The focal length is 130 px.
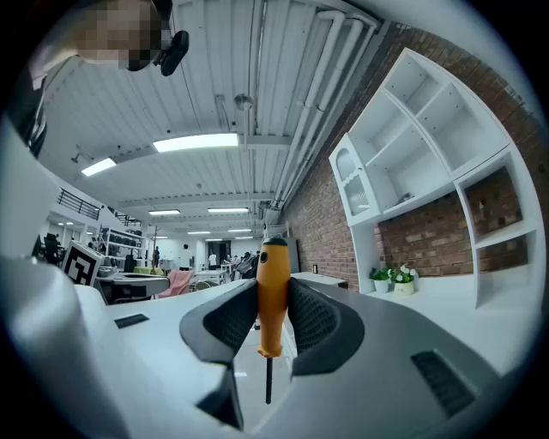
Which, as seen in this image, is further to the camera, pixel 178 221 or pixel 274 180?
pixel 178 221

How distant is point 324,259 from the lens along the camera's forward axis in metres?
1.813

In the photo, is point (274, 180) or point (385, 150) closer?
point (385, 150)

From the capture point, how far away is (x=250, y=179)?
303.8 centimetres

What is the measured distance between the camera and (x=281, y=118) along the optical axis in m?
1.611

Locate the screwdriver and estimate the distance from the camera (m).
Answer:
[272, 288], 0.096 m

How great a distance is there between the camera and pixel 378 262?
82.1 cm

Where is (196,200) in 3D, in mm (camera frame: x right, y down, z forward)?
(-2197, -483, 3346)

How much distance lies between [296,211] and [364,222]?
224.2 centimetres

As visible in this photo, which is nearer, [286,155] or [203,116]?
[203,116]

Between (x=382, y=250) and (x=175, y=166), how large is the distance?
138.62 inches

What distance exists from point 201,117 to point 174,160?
4.002ft

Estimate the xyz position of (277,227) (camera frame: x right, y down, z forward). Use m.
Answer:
(0.092, 0.293, 3.597)

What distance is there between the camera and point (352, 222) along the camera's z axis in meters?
0.849

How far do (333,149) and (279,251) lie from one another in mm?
1793

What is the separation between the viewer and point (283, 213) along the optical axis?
13.913 ft

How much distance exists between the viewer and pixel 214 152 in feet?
6.839

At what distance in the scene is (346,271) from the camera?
1329mm
